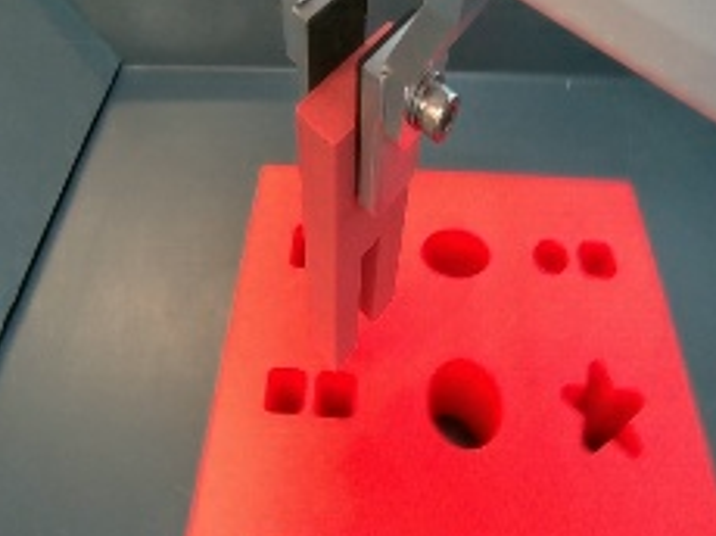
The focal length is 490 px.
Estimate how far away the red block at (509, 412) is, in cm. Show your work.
Actual size ≈ 22.6 cm
Edges: (213, 412), (695, 412)
Apparent size = 695 - 213 = 482 px
Depth = focal length * actual size / apparent size = 490 * 22.6 / 482 = 23.0 cm
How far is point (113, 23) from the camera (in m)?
0.431
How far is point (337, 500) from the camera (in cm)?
21.3
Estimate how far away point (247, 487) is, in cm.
21.8
